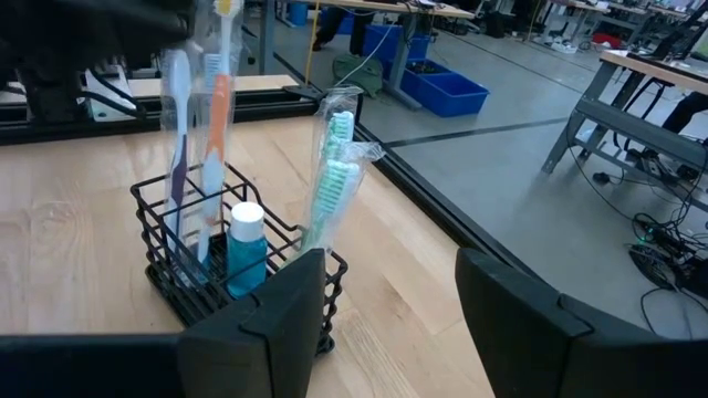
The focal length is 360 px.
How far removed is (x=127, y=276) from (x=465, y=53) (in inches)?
204.89

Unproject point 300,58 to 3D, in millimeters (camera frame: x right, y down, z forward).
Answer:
(-496, -1277, 3183)

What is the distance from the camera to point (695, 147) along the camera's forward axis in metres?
1.901

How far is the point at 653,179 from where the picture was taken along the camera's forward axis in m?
2.281

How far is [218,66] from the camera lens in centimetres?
22.1

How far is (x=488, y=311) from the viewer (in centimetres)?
8.4

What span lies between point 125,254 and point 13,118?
0.284m

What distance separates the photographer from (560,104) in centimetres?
383.3

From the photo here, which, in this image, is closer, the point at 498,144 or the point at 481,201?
the point at 481,201

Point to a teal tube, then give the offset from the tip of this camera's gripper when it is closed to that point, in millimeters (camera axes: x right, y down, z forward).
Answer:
(246, 249), offset (-90, 17, 149)

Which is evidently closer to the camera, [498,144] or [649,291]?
[649,291]

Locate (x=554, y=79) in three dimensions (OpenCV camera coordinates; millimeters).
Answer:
(2581, -1575, 4577)

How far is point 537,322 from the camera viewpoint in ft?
0.215

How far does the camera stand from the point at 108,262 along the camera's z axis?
1.033 feet

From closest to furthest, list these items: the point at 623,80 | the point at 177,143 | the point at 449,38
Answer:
the point at 177,143
the point at 623,80
the point at 449,38

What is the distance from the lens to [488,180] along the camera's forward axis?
7.509ft

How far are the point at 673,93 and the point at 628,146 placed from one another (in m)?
0.658

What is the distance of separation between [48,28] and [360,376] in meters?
0.292
